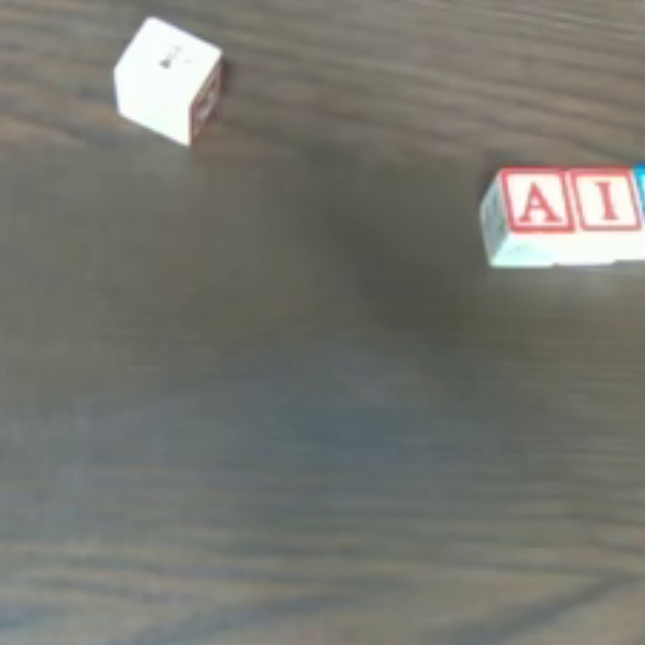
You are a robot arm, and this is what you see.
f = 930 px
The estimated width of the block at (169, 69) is 4 cm.
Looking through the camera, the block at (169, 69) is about 35 cm away.
